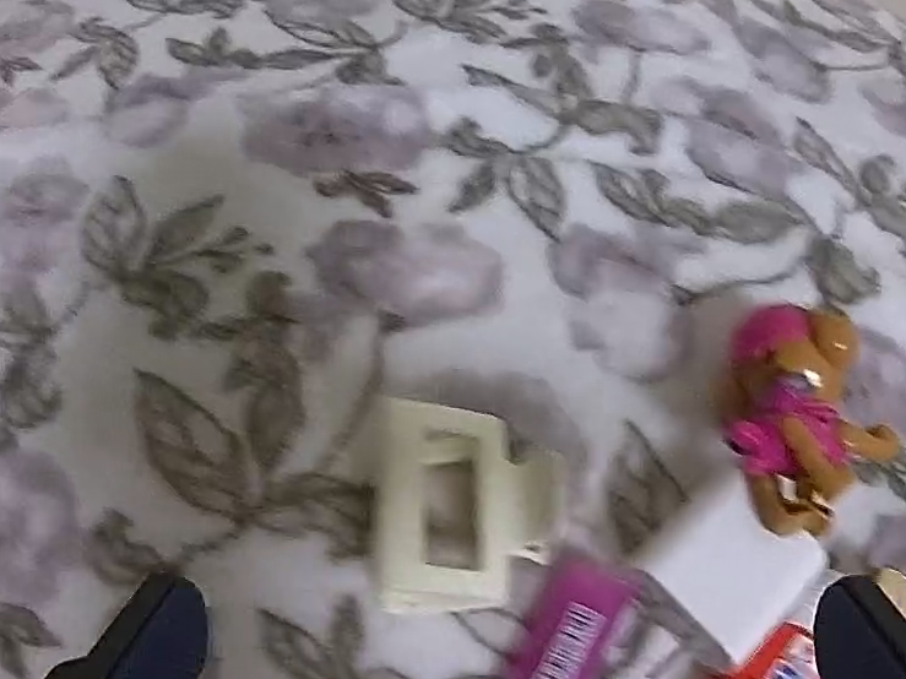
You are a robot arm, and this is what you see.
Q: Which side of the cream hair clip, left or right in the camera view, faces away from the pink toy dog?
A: Left.
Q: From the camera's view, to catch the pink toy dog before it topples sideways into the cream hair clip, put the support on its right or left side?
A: Left.
